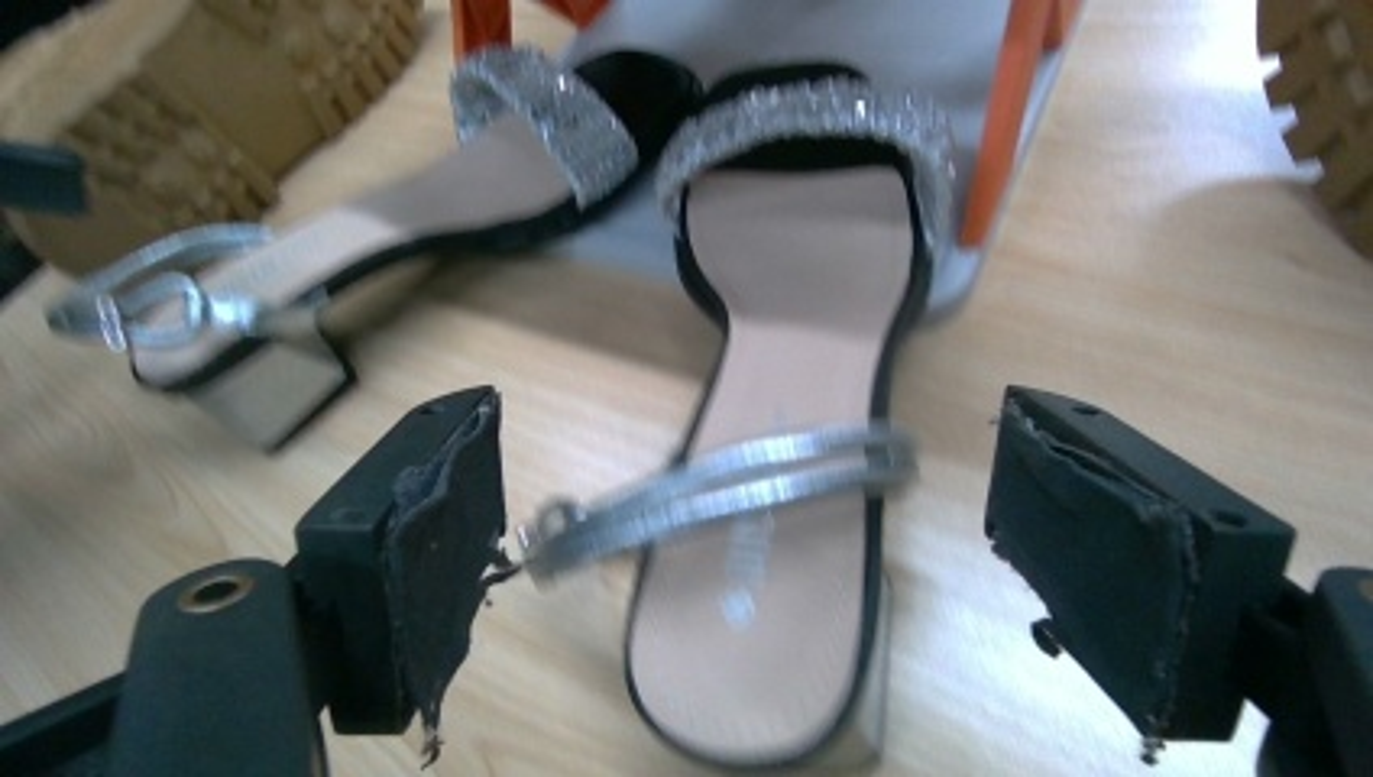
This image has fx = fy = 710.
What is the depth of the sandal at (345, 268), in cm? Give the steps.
Actual span ≈ 23.6 cm
Edges: (144, 385), (685, 72)
Span in pixels = √((685 - 144)² + (385 - 72)²) = 625 px
Distance = focal length × actual span / span in pixels = 710 × 23.6 / 625 = 26.8 cm
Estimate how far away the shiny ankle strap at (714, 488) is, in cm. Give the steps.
Actual span ≈ 1.4 cm
Edges: (705, 455), (722, 518)
Span in pixels = √((722 - 705)² + (518 - 455)²) = 65 px
Distance = focal length × actual span / span in pixels = 710 × 1.4 / 65 = 15.3 cm
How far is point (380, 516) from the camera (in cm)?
6.8
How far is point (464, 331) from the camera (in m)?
0.29
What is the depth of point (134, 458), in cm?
30.7
